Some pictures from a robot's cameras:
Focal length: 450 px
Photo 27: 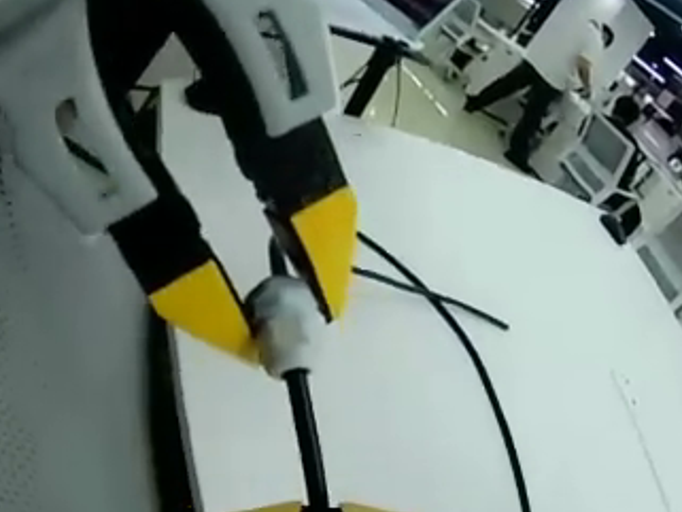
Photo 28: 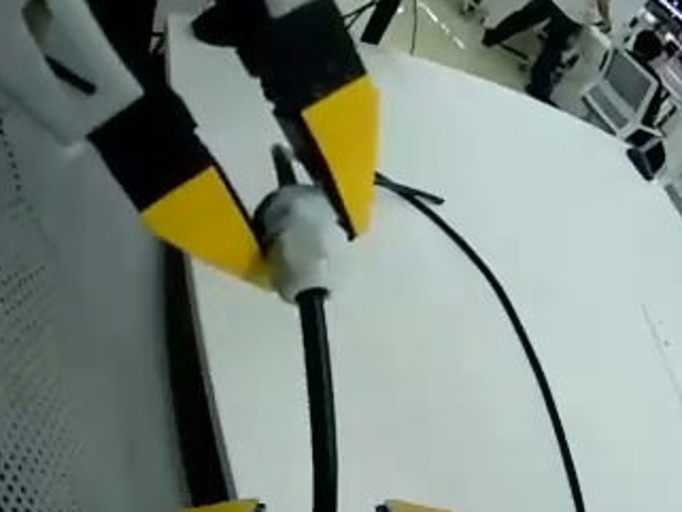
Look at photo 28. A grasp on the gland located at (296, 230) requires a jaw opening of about 0.021 metres.
